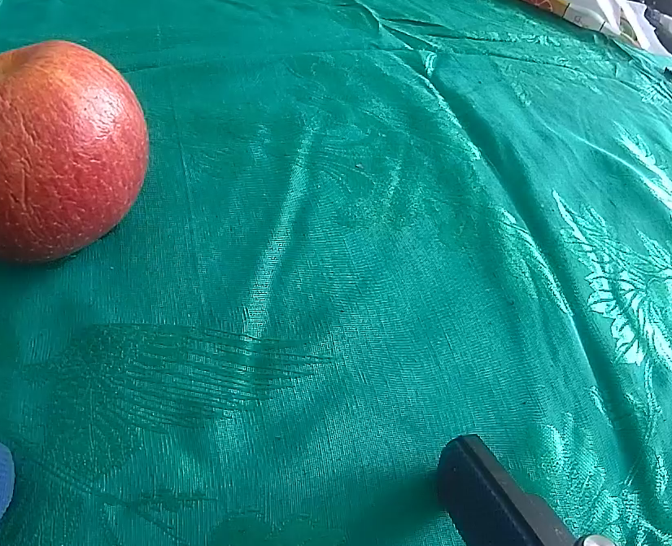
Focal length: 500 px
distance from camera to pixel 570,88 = 27.0cm
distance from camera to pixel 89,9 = 25.3cm
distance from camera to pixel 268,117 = 19.4cm
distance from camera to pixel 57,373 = 11.2cm
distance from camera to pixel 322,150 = 18.4cm
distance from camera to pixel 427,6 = 31.3cm
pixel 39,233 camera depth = 11.1cm
